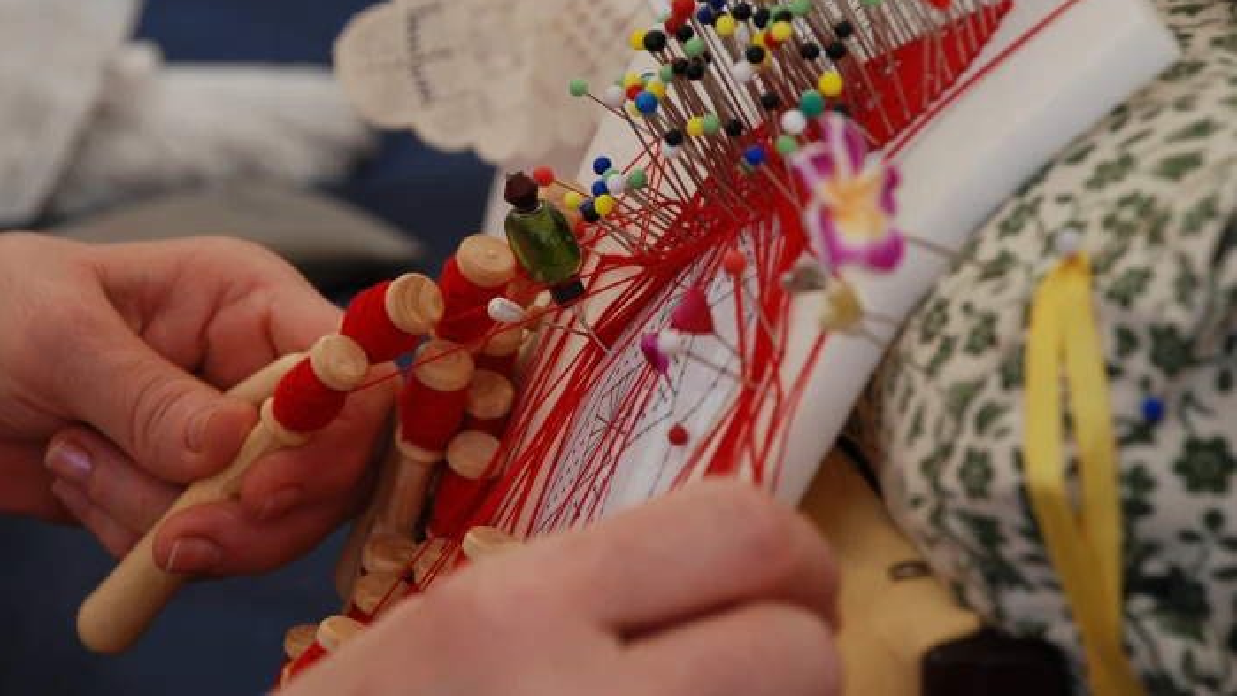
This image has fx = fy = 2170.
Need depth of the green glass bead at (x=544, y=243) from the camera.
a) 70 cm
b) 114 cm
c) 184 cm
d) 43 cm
d
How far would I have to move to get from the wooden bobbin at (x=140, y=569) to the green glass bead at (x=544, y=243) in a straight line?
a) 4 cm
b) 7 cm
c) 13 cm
c
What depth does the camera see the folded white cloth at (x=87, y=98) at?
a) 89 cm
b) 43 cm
a
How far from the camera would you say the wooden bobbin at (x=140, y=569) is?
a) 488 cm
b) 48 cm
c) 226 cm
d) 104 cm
b
